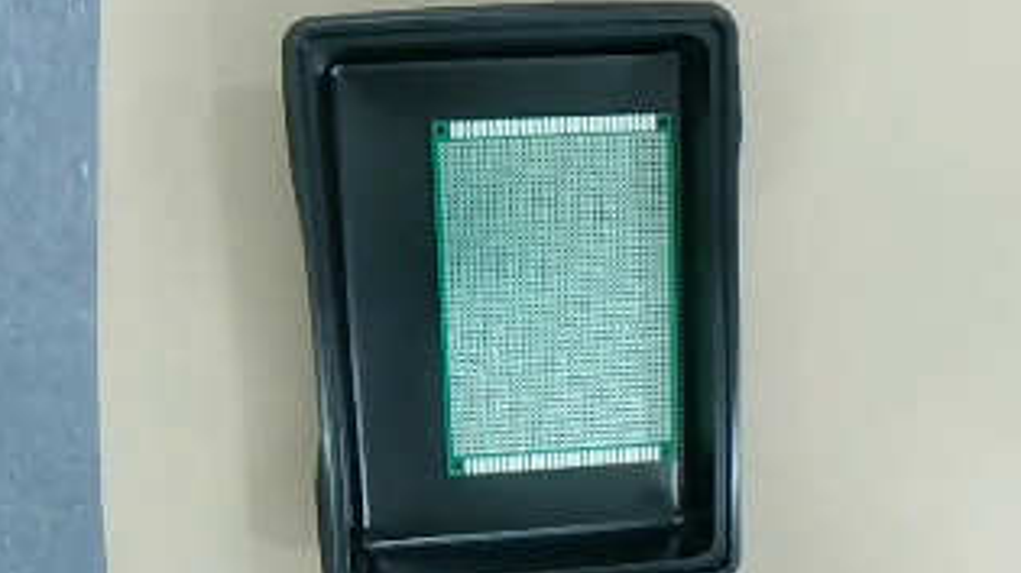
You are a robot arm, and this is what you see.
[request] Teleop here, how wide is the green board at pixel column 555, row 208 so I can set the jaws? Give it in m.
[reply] About 0.08 m.
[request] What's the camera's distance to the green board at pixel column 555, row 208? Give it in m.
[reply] Its depth is about 0.38 m.
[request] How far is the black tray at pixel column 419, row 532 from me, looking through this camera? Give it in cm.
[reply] Approximately 40 cm.
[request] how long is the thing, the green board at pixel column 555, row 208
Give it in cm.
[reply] Around 12 cm, longest side.
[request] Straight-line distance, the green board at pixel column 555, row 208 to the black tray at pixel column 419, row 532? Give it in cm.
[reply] Close to 12 cm.
